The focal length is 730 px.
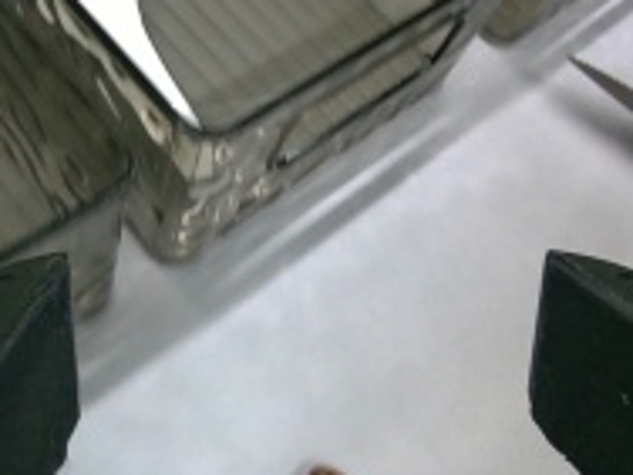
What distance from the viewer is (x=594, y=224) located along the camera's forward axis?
0.978 ft

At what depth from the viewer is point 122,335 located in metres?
0.221

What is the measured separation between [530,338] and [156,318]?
131mm

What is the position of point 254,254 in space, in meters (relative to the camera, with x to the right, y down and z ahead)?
(-0.022, 0.006, 0.247)

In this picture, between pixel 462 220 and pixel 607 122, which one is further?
pixel 607 122

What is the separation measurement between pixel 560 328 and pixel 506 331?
16.9cm

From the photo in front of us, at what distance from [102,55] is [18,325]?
0.113 m

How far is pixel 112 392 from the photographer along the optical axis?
0.212 metres

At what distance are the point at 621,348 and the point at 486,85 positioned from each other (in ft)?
0.798

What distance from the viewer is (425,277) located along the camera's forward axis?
0.264m

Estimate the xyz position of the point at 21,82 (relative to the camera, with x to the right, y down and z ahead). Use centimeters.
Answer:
(-8.6, -4.5, 20.6)

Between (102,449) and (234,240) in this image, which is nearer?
(102,449)

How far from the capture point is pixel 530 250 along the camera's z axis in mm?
282

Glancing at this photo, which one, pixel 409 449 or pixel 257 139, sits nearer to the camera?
pixel 257 139

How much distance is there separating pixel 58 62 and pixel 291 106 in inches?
2.53

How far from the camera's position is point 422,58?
0.844ft

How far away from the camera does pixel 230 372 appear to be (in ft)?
0.742

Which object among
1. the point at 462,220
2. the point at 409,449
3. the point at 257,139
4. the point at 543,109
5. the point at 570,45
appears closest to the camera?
the point at 257,139

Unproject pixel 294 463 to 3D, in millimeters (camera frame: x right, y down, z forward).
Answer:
(-7, 68, 220)

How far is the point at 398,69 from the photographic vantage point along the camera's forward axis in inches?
9.81

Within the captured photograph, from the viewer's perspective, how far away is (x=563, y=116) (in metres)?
0.321

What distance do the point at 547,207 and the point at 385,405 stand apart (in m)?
0.111

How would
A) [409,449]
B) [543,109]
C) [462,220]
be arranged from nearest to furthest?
[409,449] < [462,220] < [543,109]
